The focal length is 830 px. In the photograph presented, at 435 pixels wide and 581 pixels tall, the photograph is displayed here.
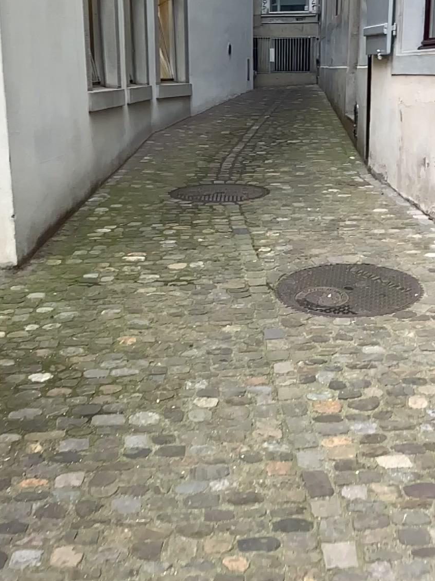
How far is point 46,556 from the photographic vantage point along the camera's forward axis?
88.5 inches

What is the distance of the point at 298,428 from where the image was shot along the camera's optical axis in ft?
9.26

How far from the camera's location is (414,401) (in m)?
2.94

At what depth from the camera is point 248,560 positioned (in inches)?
85.9

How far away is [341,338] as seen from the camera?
3.47 meters

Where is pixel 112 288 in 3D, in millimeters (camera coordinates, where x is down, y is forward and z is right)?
(-9, 4182, -526)

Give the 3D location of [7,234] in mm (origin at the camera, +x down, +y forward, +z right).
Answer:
(-306, 4570, -1141)

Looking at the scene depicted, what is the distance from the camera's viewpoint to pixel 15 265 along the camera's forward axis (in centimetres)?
464

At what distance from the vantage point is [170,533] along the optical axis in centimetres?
231

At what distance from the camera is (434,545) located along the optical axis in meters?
2.19

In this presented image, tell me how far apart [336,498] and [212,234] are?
2705mm

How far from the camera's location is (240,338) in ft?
11.6

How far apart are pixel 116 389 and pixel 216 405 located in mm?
412

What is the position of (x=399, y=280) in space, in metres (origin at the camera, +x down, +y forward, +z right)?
(-0.05, 4.04, 0.90)
